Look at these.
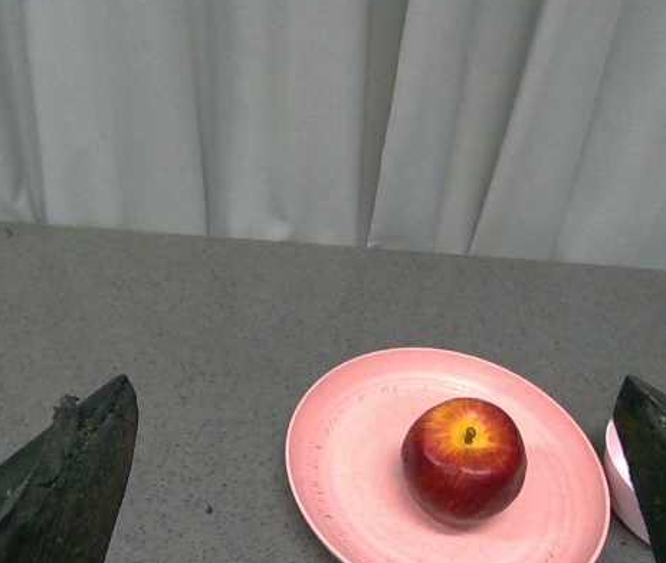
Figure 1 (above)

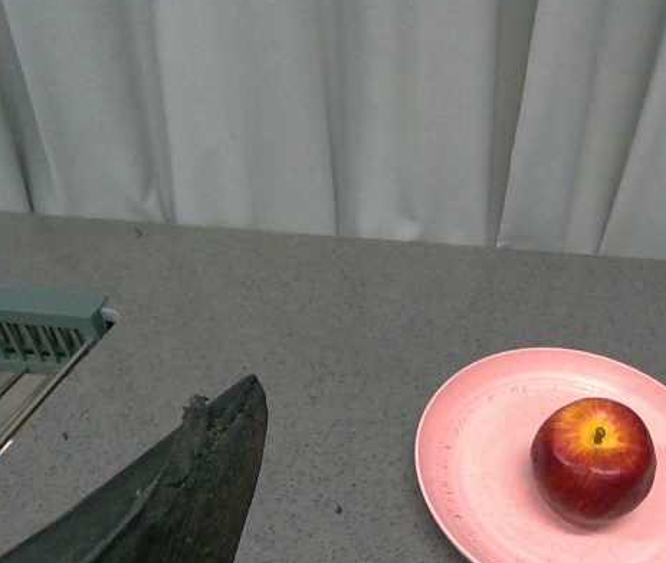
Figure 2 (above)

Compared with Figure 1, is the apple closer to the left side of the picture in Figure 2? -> no
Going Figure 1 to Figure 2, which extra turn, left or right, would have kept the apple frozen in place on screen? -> right
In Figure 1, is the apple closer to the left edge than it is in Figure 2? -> yes
